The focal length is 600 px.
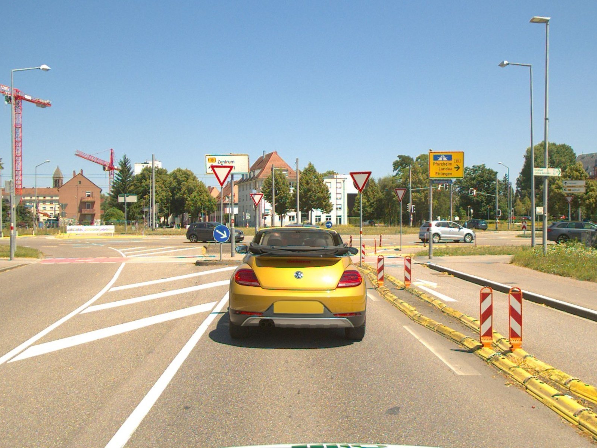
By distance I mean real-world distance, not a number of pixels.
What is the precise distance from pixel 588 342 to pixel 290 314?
158 inches

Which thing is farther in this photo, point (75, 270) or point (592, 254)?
point (75, 270)

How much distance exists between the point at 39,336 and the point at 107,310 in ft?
7.60

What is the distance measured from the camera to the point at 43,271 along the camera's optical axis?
20.8 m

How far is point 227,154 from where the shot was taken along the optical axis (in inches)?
1001

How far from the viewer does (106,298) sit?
12685mm

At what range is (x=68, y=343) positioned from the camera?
7.81 m

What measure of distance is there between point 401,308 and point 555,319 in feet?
8.52

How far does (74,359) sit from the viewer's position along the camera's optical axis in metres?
6.94

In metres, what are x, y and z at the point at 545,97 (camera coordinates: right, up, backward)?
(8.57, 4.18, -20.74)

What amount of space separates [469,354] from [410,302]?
466cm

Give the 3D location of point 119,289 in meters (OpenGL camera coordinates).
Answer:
(-4.26, -1.49, -14.39)

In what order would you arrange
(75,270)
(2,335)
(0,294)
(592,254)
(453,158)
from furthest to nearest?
(453,158), (75,270), (592,254), (0,294), (2,335)

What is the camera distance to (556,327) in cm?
900

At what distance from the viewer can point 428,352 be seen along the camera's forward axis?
7.21 meters

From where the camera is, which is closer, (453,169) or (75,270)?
(75,270)

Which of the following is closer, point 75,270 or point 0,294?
point 0,294

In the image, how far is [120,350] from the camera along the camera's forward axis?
23.9ft

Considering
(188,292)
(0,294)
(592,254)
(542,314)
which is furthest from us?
(592,254)

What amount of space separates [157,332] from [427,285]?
788 cm

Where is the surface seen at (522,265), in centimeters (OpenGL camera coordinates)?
(720, -128, -1927)

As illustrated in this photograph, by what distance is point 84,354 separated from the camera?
23.6 ft

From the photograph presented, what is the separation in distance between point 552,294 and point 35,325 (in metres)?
9.71
